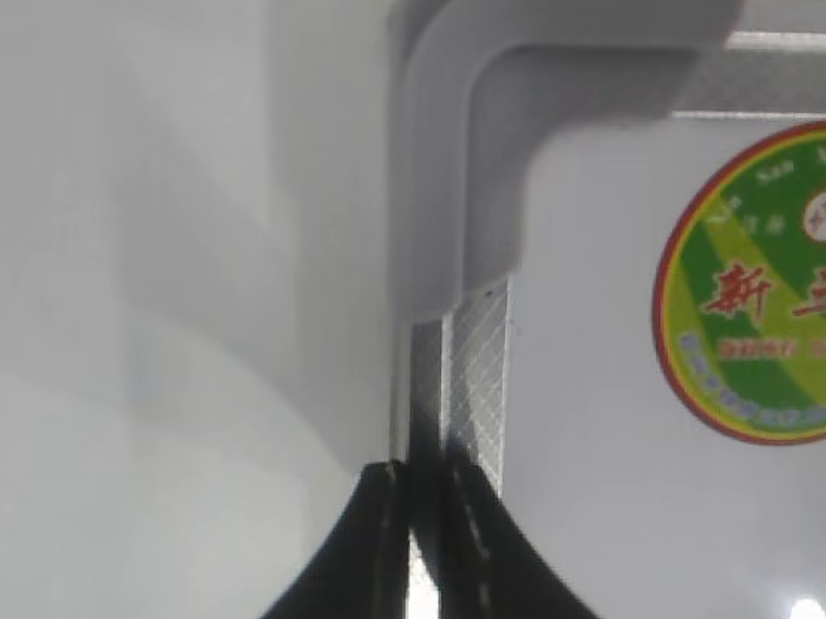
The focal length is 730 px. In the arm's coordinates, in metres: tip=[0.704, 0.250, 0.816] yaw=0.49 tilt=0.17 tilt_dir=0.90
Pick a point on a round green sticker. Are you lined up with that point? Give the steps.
Round green sticker: pixel (770, 313)
Where the gripper would land: (417, 512)
Error right in the image ≈ 0.059 m
Error up in the image ≈ 0.036 m
Image right, in the arm's axes = (cos(yaw), sin(yaw)) = (cos(0.49), sin(0.49)) = (0.882, 0.471)
Image up, in the arm's axes = (-sin(yaw), cos(yaw)) = (-0.471, 0.882)
Move = error right × image right + error up × image up = 0.059 × (0.882, 0.471) + 0.036 × (-0.471, 0.882) = (0.035, 0.060) m
Goal = tip + move = (0.704, 0.250) + (0.035, 0.060) = (0.739, 0.310) m
Length of the move = √(0.035² + 0.060²) = 0.069 m
Lined up (within 0.02 m)? 0.069 ≥ 0.02, so no
